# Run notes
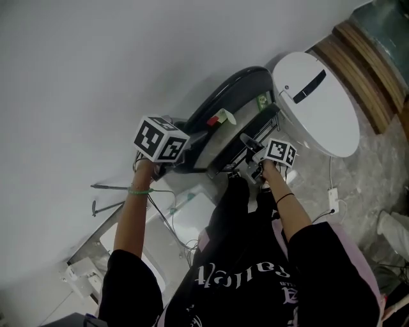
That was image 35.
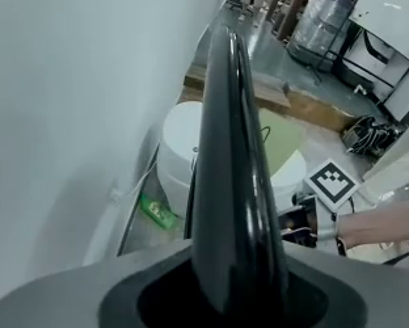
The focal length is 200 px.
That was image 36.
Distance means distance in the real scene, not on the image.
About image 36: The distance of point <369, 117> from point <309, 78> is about 0.86 m.
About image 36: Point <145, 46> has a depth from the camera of 0.54 m.
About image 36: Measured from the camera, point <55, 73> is 0.24 m away.
